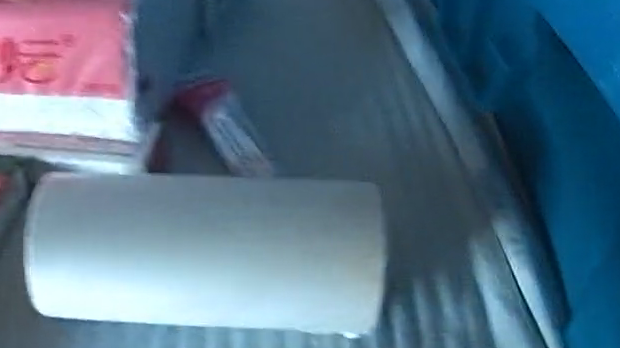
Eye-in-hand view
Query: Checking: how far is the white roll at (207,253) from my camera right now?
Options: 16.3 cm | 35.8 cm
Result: 16.3 cm
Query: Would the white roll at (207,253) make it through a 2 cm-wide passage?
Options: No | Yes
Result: No
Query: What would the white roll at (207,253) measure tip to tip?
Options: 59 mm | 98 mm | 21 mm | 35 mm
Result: 98 mm
